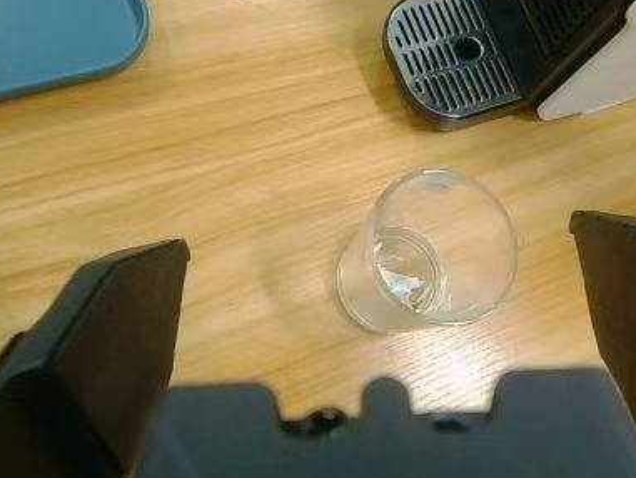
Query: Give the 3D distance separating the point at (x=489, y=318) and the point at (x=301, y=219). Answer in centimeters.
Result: 13.0
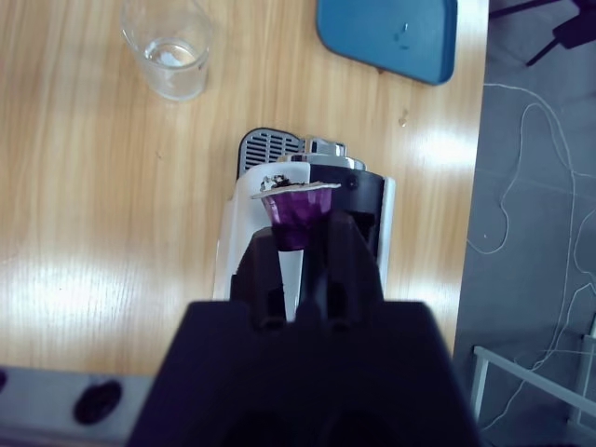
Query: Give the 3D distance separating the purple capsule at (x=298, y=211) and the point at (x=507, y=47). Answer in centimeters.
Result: 213.0
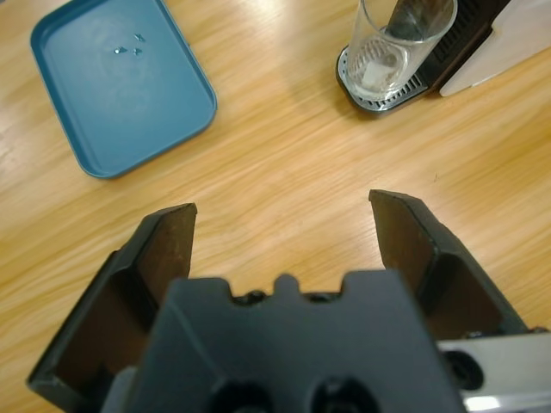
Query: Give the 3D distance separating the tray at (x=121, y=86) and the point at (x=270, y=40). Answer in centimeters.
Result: 18.4
